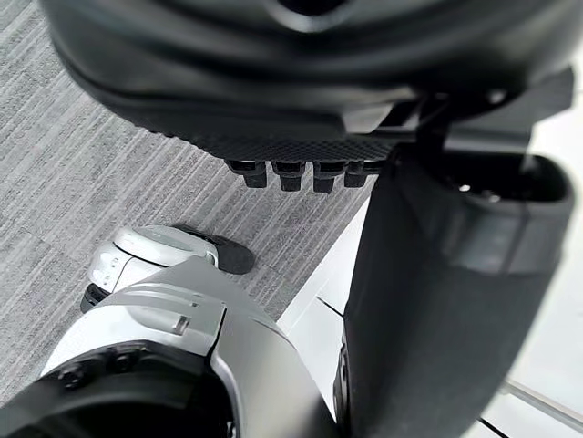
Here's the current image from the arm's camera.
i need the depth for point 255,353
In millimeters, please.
86 mm
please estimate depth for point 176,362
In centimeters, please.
7.5 cm
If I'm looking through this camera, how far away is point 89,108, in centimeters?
54.0 cm
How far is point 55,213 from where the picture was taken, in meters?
0.533 m
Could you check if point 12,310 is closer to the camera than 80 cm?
yes
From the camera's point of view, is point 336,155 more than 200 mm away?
no
